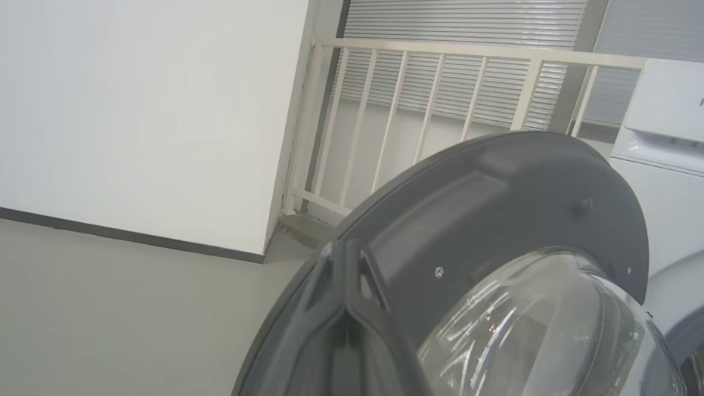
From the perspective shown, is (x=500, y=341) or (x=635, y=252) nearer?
(x=500, y=341)

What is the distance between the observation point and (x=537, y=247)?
0.820 feet

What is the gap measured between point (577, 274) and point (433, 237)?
0.12m

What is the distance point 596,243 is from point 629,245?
60 millimetres

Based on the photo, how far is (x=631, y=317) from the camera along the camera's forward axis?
256 millimetres

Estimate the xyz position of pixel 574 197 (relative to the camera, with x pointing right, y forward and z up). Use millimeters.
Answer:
(155, 256, 0)

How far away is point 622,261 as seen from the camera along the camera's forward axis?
1.029ft

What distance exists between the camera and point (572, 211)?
25.9 cm

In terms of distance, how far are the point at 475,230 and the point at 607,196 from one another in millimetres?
135

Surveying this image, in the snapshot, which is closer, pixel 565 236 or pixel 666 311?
pixel 565 236

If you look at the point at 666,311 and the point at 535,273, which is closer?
the point at 535,273

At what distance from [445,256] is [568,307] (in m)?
0.10

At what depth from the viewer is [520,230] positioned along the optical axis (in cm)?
23.7

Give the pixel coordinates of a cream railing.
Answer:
(432, 96)

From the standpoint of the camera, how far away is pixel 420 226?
0.681 ft

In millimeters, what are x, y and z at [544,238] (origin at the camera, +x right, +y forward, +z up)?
(131, 251, -28)

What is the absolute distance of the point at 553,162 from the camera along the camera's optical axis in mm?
240

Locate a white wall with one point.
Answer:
[85,72]

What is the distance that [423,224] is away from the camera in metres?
0.21
